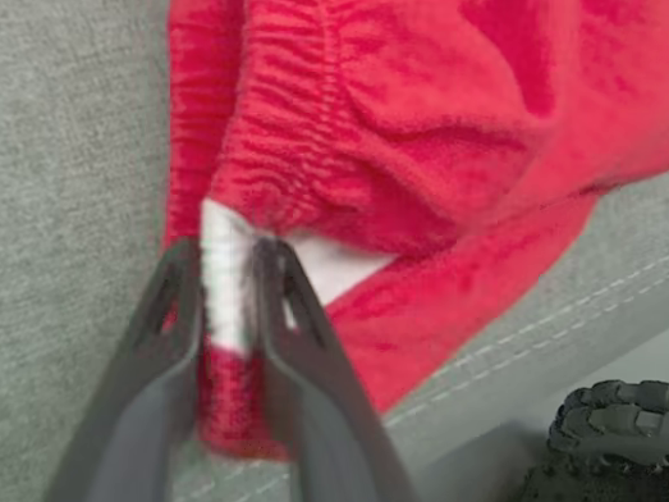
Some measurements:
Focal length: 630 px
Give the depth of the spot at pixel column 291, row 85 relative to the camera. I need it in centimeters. The estimated depth of the spot at pixel column 291, row 85 from the camera is 10.8 cm.
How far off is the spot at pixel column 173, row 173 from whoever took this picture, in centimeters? Measured from the camera, the spot at pixel column 173, row 173 is 11.0 cm away.
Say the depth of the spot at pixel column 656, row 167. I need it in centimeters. The spot at pixel column 656, row 167 sits 16.6 cm from the camera.
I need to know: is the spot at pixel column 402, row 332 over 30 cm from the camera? no
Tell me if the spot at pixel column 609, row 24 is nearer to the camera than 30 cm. yes
